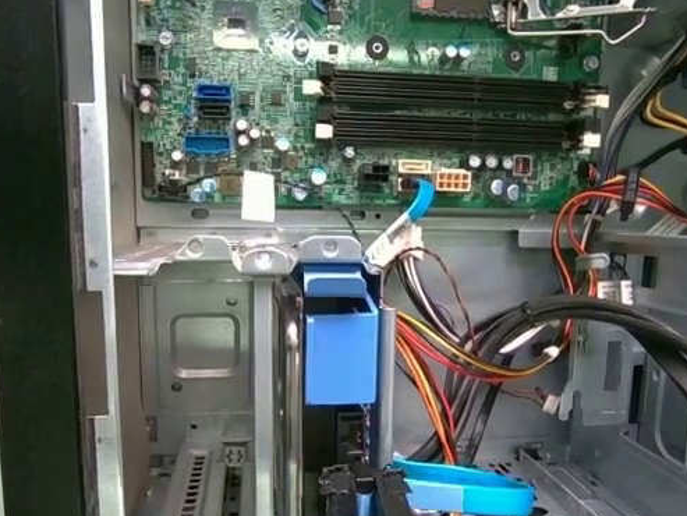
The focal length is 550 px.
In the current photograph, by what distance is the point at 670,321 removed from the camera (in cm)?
25.0

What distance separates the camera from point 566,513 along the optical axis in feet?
0.874

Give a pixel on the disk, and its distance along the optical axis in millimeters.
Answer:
(339,338), 153 millimeters

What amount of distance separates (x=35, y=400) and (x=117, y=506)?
0.118 ft

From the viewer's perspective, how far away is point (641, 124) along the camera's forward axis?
12.83 inches

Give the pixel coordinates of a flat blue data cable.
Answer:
(460, 488)

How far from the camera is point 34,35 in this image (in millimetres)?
120

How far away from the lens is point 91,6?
0.416 ft

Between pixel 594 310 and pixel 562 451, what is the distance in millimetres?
128

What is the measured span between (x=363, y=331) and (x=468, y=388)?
0.426 feet

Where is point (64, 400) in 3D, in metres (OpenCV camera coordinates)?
(-0.066, 0.034, 0.127)

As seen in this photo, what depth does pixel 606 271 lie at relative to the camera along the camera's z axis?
0.957ft

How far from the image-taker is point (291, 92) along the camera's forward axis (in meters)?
0.281

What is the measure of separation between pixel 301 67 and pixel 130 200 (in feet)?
0.351

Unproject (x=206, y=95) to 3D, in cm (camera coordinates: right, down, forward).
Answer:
(-6.7, -7.9, 27.1)

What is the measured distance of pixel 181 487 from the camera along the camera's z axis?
9.78 inches

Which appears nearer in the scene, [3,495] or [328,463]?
[3,495]

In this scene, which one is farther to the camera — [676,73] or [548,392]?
[548,392]

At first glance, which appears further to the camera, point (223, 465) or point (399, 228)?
point (223, 465)
